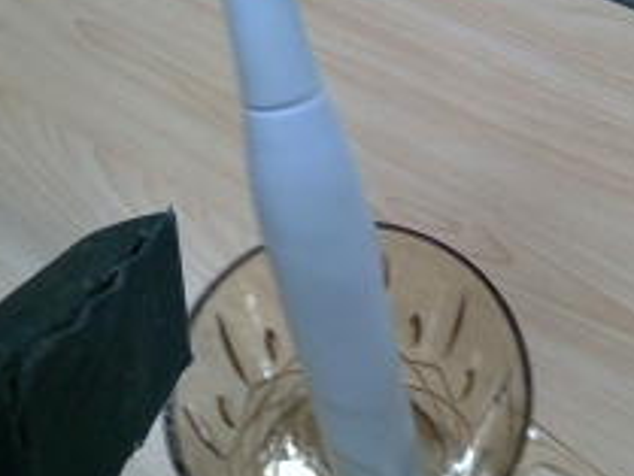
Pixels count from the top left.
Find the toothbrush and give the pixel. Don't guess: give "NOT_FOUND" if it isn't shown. (301,210)
